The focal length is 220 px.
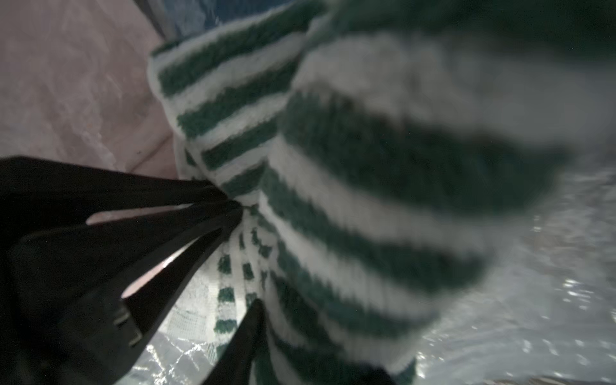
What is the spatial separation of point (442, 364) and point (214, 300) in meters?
0.16

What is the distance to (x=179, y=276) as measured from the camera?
0.11m

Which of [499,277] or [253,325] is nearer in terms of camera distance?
[253,325]

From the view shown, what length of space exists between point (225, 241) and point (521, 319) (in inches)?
7.47

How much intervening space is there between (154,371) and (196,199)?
163 mm

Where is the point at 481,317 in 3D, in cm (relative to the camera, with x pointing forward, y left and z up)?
(13.6, -11.5, -7.6)

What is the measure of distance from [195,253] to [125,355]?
4.4cm

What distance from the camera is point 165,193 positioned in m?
0.10

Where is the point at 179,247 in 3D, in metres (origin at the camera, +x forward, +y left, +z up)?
(0.092, 0.051, -0.023)

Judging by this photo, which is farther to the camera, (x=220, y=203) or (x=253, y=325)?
(x=220, y=203)

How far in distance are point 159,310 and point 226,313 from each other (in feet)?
0.16

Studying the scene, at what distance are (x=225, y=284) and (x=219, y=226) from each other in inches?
1.72

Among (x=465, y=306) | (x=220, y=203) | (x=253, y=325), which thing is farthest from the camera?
(x=465, y=306)

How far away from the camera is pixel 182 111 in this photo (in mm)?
93

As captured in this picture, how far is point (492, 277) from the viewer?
131mm

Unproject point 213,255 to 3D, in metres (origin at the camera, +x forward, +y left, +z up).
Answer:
(0.140, 0.056, -0.040)

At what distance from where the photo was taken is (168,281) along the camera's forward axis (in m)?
0.11

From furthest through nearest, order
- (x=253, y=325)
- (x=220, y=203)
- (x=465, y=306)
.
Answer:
1. (x=465, y=306)
2. (x=220, y=203)
3. (x=253, y=325)

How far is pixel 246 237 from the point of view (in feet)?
0.44

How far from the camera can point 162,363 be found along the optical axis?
0.18m

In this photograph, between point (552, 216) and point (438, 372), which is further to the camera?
point (438, 372)

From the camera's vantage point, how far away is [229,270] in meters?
0.14

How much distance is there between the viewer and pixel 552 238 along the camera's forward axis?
12.3 centimetres
